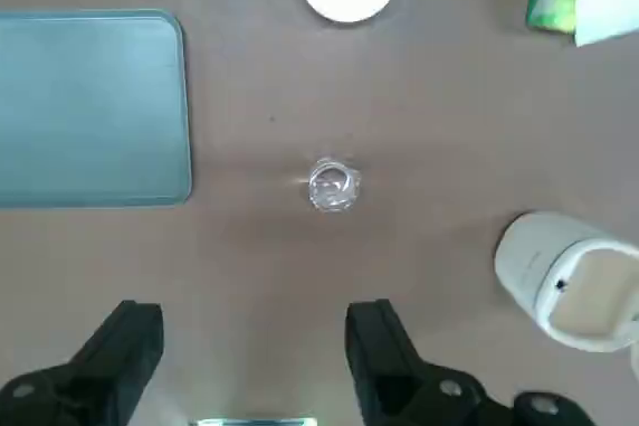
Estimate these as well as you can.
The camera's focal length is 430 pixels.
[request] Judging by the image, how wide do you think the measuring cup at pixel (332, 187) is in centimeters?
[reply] 6.9cm
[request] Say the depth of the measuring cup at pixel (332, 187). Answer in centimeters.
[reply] 58.8cm
